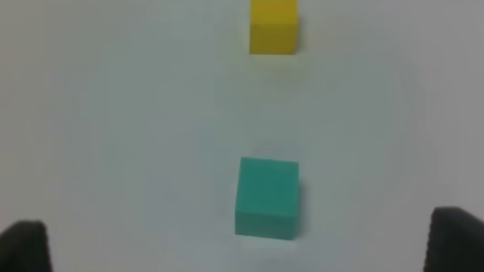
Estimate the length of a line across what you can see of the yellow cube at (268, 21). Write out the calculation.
Real size ~ 3.7 cm
Endpoints: (251, 21), (298, 23)
Size in the image = sqrt((298 - 251)**2 + (23 - 21)**2) = 47 px
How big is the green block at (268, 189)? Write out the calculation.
Real size ~ 5.0 cm
Endpoints: (265, 236), (271, 160)
Size in the image = sqrt((271 - 265)**2 + (236 - 160)**2) = 76 px
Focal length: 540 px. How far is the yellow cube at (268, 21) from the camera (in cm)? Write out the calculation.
Depth = focal length * real size / size in the image = 540 * 3.7 / 47 = 42.5 cm
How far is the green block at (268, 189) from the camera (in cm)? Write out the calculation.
Depth = focal length * real size / size in the image = 540 * 5.0 / 76 = 35.5 cm
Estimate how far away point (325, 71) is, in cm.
44.3
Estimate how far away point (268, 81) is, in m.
0.436
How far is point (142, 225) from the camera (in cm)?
35.8
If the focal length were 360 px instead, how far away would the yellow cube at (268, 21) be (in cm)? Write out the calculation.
Depth = focal length * real size / size in the image = 360 * 3.7 / 47 = 28.3 cm
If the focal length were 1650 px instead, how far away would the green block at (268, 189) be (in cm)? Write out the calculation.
Depth = focal length * real size / size in the image = 1650 * 5.0 / 76 = 108.6 cm
